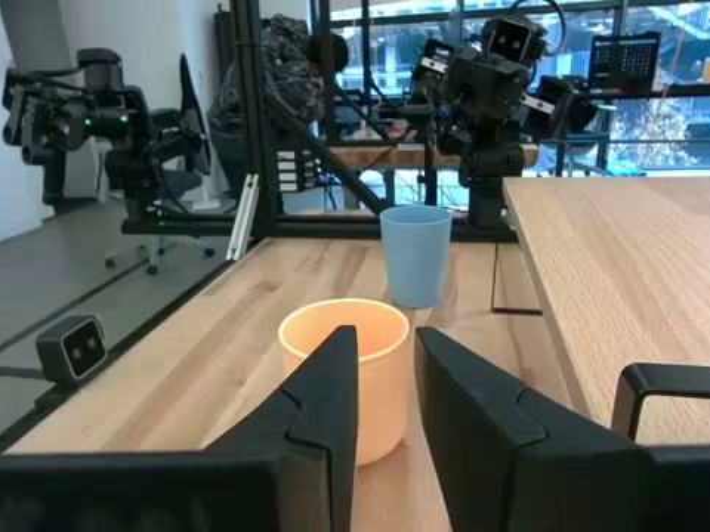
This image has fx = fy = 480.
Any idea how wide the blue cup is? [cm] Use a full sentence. The blue cup is approximately 6.7 cm in width.
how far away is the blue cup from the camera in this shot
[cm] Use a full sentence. The range from the camera to the blue cup is 49.4 cm.
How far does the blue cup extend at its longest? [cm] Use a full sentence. A ruler laid along the blue cup would read about 11.7 cm.
